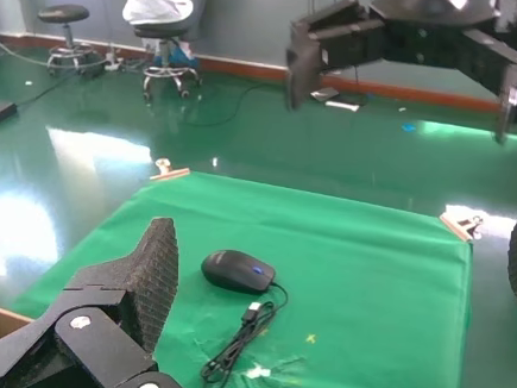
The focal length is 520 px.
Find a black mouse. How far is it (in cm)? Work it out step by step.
Position in the image: (238, 269)
Edges: (202, 262), (274, 280)
Apparent size = √((274 - 202)² + (280 - 262)²) = 74 px
True size ≈ 10.8 cm
Distance from the camera = focal length × true size / apparent size = 520 × 10.8 / 74 = 75.9 cm
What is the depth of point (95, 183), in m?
2.409
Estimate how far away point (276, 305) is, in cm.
72.1
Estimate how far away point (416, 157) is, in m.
2.664
